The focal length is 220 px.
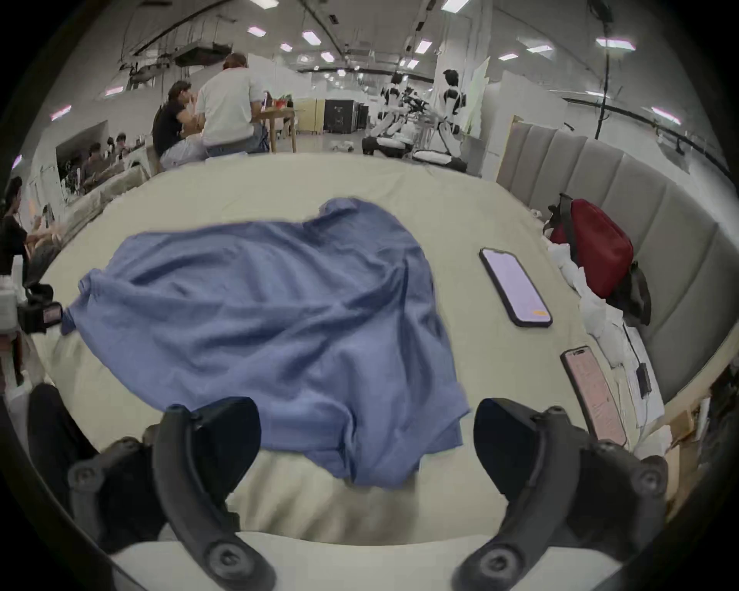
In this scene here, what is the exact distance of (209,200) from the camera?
16.48 inches

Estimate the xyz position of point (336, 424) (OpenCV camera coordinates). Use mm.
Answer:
(-24, 93, 139)

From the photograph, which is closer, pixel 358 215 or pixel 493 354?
pixel 493 354

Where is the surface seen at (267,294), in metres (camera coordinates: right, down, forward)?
(-0.111, -0.001, 0.222)

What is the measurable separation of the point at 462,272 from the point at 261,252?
283 mm

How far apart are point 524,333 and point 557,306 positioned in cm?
11.7

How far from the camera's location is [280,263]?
26.1 cm

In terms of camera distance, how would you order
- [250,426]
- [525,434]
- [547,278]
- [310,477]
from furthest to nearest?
[547,278] → [310,477] → [250,426] → [525,434]

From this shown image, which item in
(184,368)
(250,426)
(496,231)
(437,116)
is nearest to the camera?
(250,426)

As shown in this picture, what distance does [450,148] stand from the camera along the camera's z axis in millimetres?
2272

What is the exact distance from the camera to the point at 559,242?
389mm

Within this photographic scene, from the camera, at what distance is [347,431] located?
0.135 metres

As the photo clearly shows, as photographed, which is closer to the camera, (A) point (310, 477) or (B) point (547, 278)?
(A) point (310, 477)

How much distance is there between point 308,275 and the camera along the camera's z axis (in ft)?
0.823

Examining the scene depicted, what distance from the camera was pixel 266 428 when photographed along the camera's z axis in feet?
0.427

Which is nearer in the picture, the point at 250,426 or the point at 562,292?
the point at 250,426

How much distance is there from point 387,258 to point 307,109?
776.1cm

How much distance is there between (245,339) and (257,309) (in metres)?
0.034

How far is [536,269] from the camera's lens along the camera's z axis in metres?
0.331

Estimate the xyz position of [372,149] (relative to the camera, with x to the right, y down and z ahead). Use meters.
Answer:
(0.035, -2.325, 2.974)

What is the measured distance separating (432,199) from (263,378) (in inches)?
20.68

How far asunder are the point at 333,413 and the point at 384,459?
50 mm

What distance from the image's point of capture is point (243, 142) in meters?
1.058
